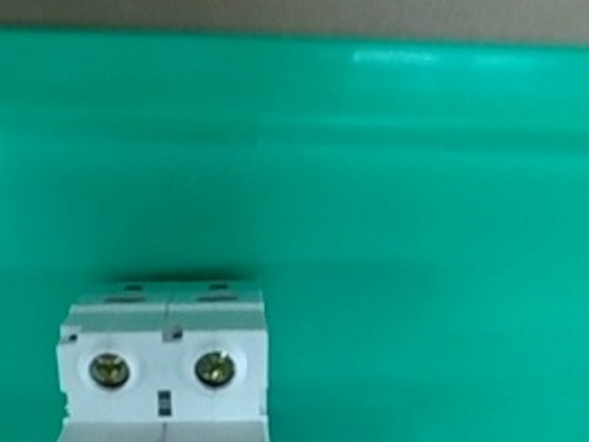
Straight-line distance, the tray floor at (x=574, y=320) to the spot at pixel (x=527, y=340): 1.1 cm.
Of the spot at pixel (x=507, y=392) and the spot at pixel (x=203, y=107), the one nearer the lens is the spot at pixel (x=203, y=107).
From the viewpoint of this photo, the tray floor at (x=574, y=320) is 19.7 cm away.
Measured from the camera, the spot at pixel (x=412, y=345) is 19.6 cm away.
